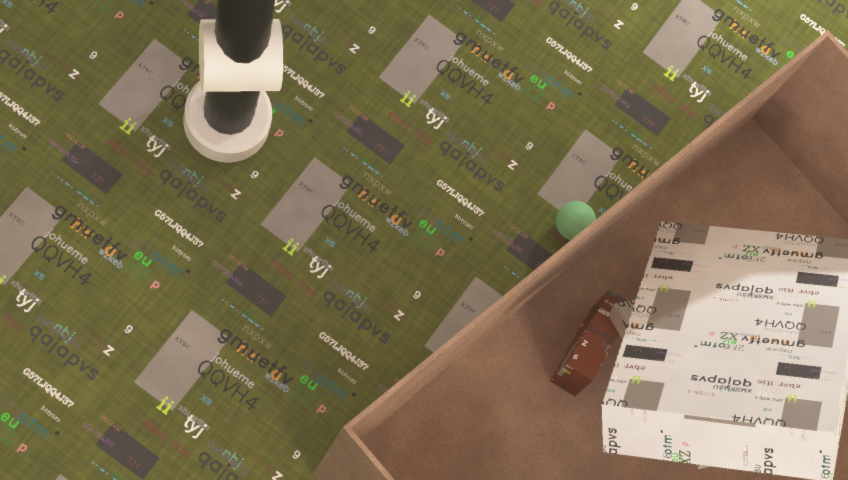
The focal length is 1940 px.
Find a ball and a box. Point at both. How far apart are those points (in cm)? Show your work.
Ball: pixel (574, 219), depth ≈ 191.6 cm
Box: pixel (588, 347), depth ≈ 184.2 cm
Difference across the image ≈ 12.2 cm
Depth difference = 191.6 - 184.2 = 7.4 cm
Straight-line distance = √(difference across the image² + depth difference²) = √(12.2² + 7.4²) = 14.3 cm
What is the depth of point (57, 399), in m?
1.82
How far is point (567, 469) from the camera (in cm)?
187.7
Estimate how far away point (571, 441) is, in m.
1.89
